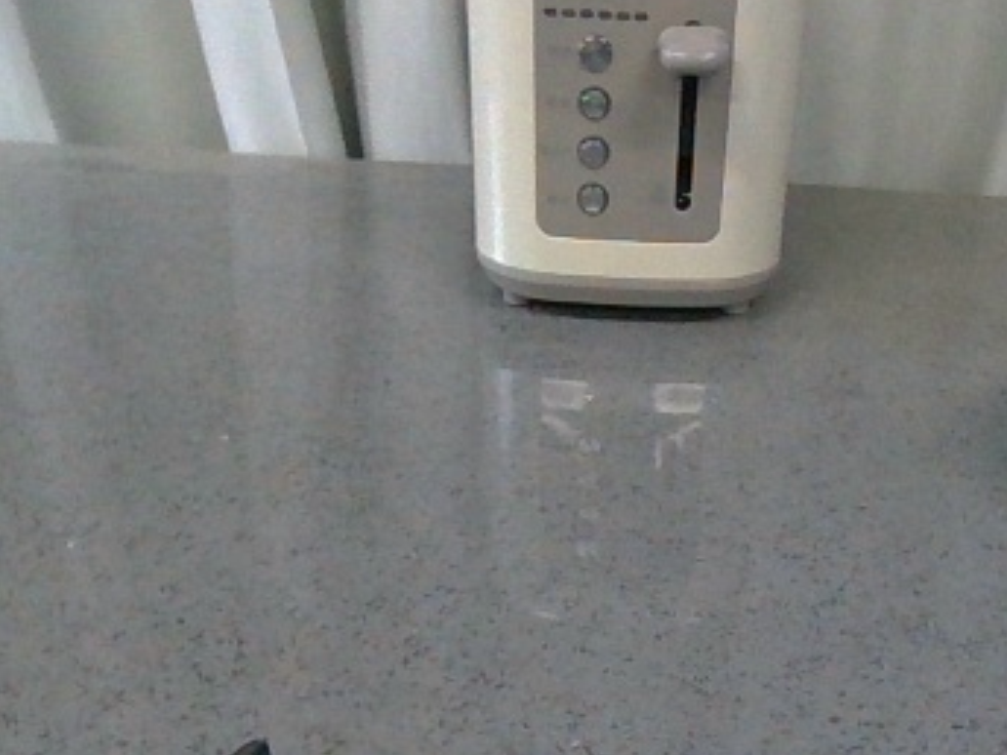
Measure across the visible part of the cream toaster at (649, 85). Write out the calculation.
Real size ~ 14.3 cm
Endpoints: (472, 81), (793, 89)
Size in the image = sqrt((793 - 472)**2 + (89 - 81)**2) = 321 px
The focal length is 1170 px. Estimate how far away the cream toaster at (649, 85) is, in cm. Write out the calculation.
Depth = focal length * real size / size in the image = 1170 * 14.3 / 321 = 52.1 cm
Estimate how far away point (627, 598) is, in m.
0.378
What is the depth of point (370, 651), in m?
0.350
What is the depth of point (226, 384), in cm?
50.0
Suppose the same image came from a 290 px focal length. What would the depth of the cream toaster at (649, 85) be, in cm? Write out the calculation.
Depth = focal length * real size / size in the image = 290 * 14.3 / 321 = 12.9 cm
